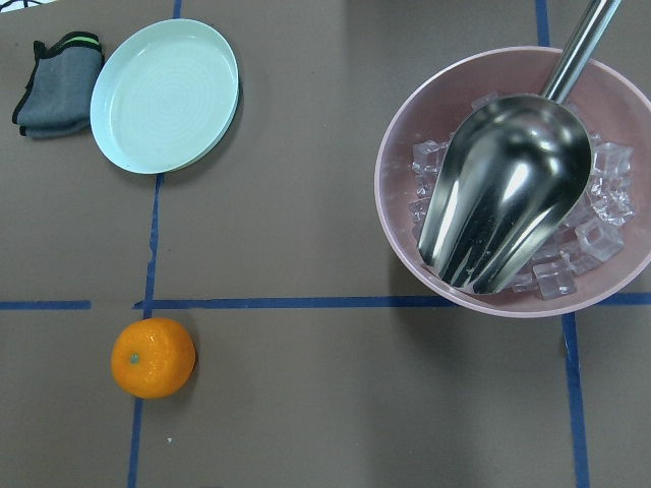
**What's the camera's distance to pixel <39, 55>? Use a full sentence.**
The scene depth at pixel <39, 55> is 60.0 cm.

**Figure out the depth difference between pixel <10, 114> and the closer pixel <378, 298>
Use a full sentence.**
The distance from the camera to pixel <10, 114> exceeds that to pixel <378, 298> by 16.9 cm.

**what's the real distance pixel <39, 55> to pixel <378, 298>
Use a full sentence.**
Pixel <39, 55> and pixel <378, 298> are 53.4 cm apart.

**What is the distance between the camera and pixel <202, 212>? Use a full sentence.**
Looking through the camera, pixel <202, 212> is about 50.2 cm away.

